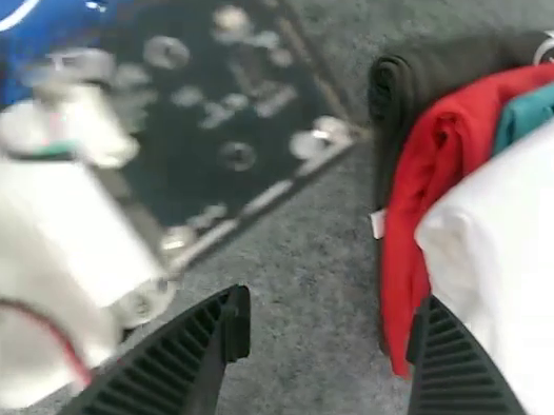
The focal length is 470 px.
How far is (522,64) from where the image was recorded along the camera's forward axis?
0.244 metres

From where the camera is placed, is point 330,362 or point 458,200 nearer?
point 458,200

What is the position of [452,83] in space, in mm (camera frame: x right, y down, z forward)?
(82, -58, 225)

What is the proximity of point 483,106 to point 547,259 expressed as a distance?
0.073 metres

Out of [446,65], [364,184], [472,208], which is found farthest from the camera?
[364,184]

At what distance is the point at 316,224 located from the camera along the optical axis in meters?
0.263

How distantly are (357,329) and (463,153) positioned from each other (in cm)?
12.3

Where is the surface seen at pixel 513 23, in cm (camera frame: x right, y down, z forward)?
(12.8, -9.9, 26.0)

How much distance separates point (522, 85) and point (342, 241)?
0.380 ft

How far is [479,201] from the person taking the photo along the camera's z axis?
16.4cm

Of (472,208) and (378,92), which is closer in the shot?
(472,208)

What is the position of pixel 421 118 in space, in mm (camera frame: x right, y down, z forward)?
(61, -37, 202)

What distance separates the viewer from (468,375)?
0.094m

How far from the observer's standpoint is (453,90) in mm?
224

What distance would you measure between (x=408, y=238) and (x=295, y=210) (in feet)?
0.212

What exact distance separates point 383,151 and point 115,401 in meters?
0.183

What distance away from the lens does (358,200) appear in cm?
26.4

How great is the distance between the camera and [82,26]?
9.32 inches

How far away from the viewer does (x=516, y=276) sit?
16.5 cm

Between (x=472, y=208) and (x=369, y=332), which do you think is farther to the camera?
(x=369, y=332)

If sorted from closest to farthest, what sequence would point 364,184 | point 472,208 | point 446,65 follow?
point 472,208 → point 446,65 → point 364,184

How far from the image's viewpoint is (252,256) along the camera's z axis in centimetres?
26.2

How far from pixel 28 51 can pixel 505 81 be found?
229 millimetres
